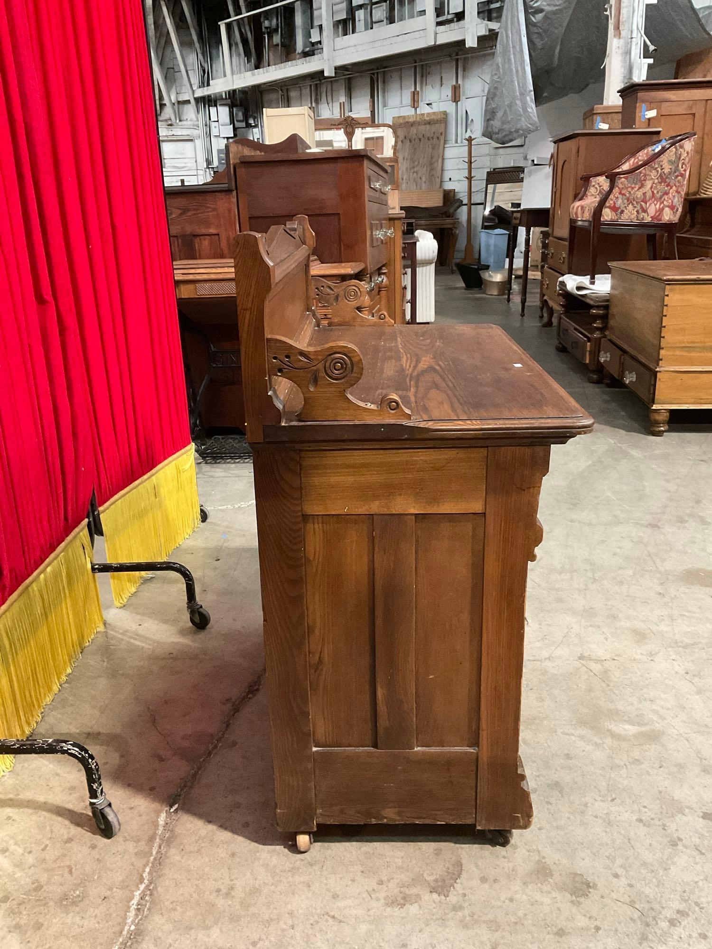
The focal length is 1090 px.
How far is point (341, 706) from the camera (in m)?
1.654
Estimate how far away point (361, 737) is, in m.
1.668
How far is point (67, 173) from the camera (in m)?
2.167
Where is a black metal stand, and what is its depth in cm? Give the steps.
Location: (163, 564)
Endpoints: (92, 563), (209, 613)
Apparent size = √((209 - 92)² + (613 - 563)²) = 127 px
Real size ≈ 28.0 cm
Distance from the camera = focal length × real size / apparent size = 1090 × 28.0 / 127 = 240.3 cm
